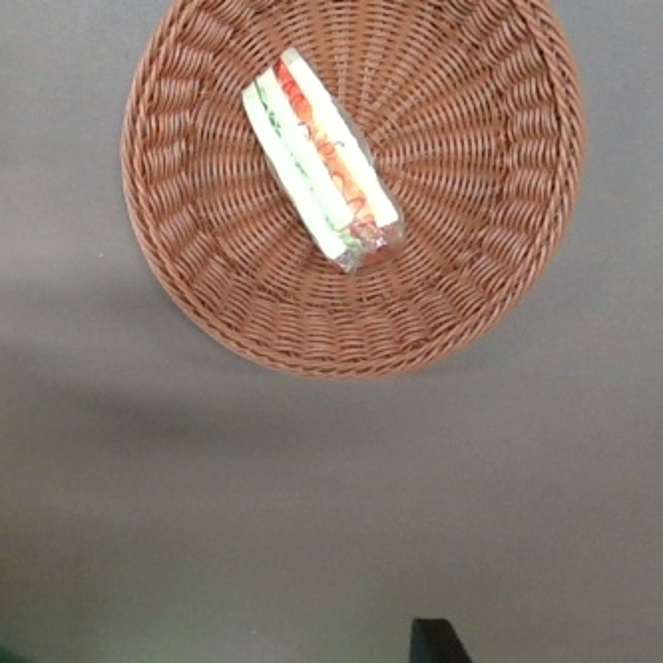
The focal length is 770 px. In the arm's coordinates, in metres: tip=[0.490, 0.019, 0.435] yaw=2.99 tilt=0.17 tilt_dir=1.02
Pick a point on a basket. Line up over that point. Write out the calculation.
Basket: at (482, 253)
Spot straight below the gripper: (263, 271)
Offset right in the image ≈ 0.153 m
Offset up in the image ≈ 0.015 m
Image right, in the arm's axes = (cos(yaw), sin(yaw)) = (cos(2.99), sin(2.99)) = (-0.989, 0.151)
Image up, in the arm's axes = (-sin(yaw), cos(yaw)) = (-0.151, -0.989)
Move = offset right * image right + offset up * image up = 0.153 * (-0.989, 0.151) + 0.015 * (-0.151, -0.989) = (-0.154, 0.008) m
New position = tip + move = (0.490, 0.019) + (-0.154, 0.008) = (0.336, 0.027) m
Length of the move = sqrt((-0.154)^2 + 0.008^2) = 0.154 m
Lined up already (within 0.02 m)? 0.154 >= 0.02, so no
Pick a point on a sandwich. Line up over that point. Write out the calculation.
Sandwich: at (323, 162)
Spot straight below the gripper: (263, 271)
Offset right in the image ≈ 0.038 m
Offset up in the image ≈ 0.081 m
Image right, in the arm's axes = (cos(yaw), sin(yaw)) = (cos(2.99), sin(2.99)) = (-0.989, 0.151)
Image up, in the arm's axes = (-sin(yaw), cos(yaw)) = (-0.151, -0.989)
Move = offset right * image right + offset up * image up = 0.038 * (-0.989, 0.151) + 0.081 * (-0.151, -0.989) = (-0.050, -0.074) m
New position = tip + move = (0.490, 0.019) + (-0.050, -0.074) = (0.440, -0.055) m
Length of the move = sqrt((-0.050)^2 + (-0.074)^2) = 0.089 m
Lined up already (within 0.02 m)? 0.089 >= 0.02, so no
